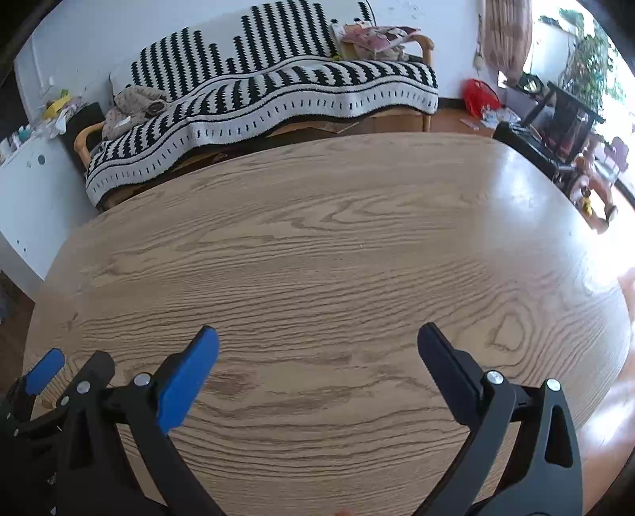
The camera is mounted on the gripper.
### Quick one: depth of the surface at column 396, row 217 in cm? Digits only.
27.0

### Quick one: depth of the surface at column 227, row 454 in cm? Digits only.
14.1

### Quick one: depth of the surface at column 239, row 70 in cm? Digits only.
94.0

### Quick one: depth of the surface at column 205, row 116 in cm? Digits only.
70.3

